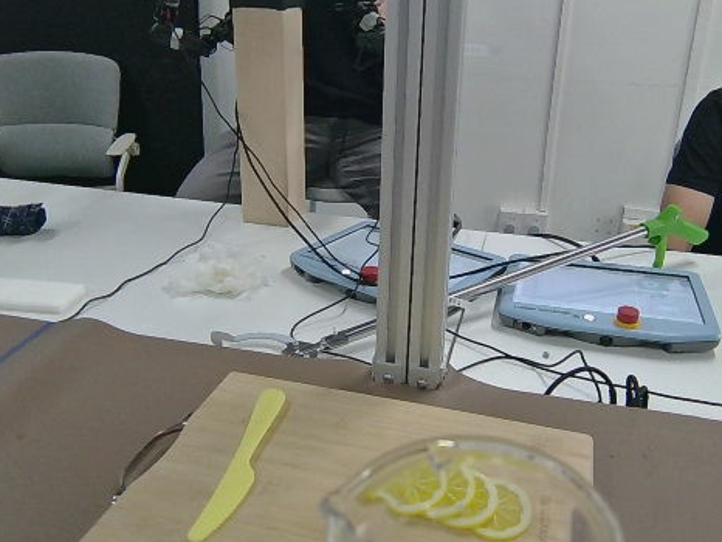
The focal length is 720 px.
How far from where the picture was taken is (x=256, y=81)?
4.165ft

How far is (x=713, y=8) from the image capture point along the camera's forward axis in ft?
7.060

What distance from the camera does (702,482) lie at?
56.7cm

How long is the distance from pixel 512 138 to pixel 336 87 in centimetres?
101.9

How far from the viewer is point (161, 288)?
1117 millimetres

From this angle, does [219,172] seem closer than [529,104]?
Yes

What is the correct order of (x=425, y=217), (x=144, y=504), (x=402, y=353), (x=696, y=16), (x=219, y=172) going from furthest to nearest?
(x=696, y=16) > (x=219, y=172) > (x=402, y=353) > (x=425, y=217) > (x=144, y=504)

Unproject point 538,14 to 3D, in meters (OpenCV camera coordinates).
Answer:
(0.581, -0.842, 2.286)

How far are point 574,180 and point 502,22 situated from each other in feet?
1.971

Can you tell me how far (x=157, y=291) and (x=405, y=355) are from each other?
563mm

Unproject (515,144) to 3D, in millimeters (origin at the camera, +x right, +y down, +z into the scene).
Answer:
(542, -445, 2478)

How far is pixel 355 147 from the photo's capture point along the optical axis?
1.640 metres

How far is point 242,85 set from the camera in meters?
1.279

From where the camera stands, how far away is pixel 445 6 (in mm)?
540

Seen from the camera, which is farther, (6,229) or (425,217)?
(6,229)

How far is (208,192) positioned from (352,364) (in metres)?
0.917

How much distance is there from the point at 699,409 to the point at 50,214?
3.880ft

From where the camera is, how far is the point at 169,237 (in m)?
1.309

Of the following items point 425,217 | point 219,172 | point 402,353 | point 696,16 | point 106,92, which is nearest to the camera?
point 425,217

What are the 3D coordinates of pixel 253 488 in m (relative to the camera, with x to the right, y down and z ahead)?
(-0.078, 0.159, 0.538)

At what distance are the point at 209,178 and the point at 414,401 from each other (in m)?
1.025

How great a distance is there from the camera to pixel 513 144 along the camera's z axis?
97.62 inches

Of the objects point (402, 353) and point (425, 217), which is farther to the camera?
point (402, 353)
